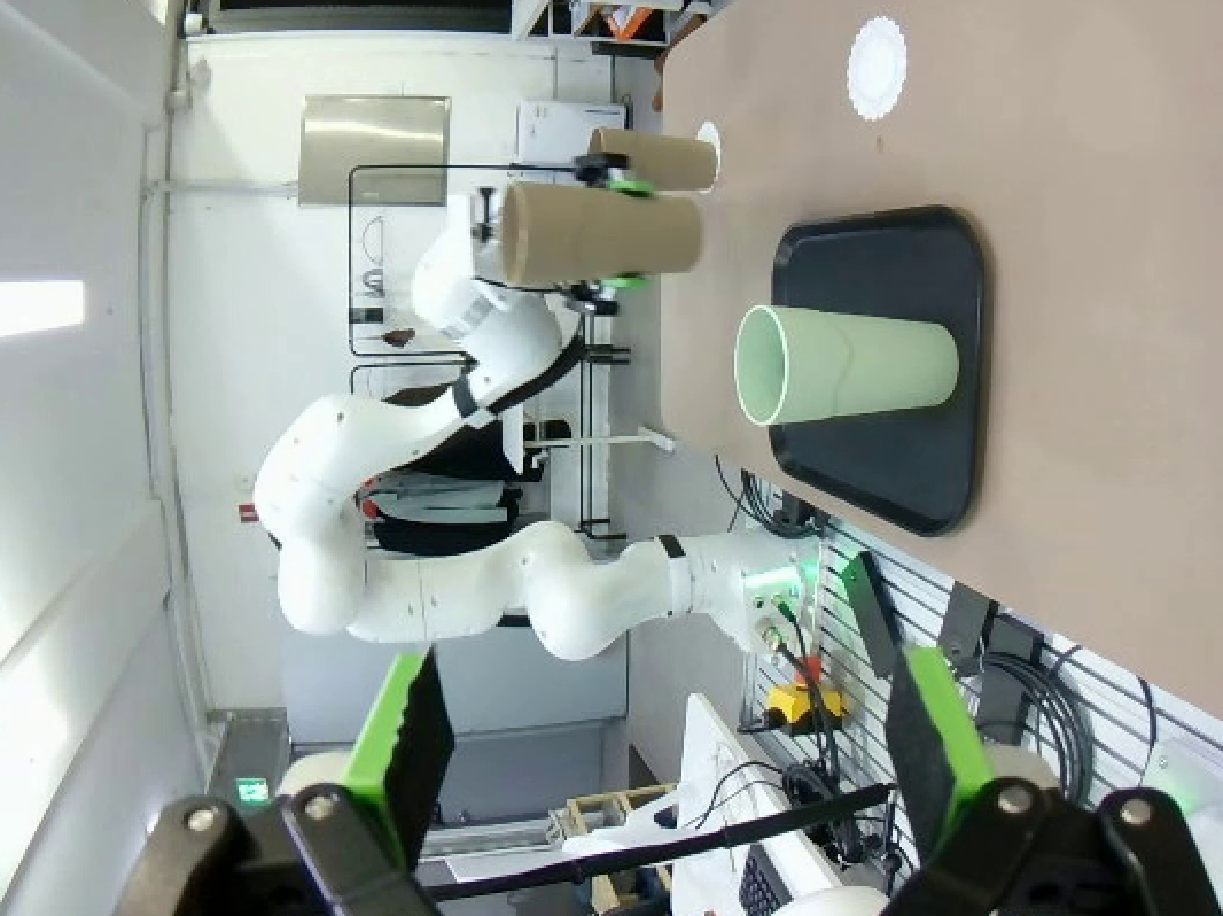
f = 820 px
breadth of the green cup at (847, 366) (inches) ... 2.9
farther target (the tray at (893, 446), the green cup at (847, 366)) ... tray
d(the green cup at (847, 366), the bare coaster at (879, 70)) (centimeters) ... 30.7
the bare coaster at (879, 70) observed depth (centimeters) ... 66.8
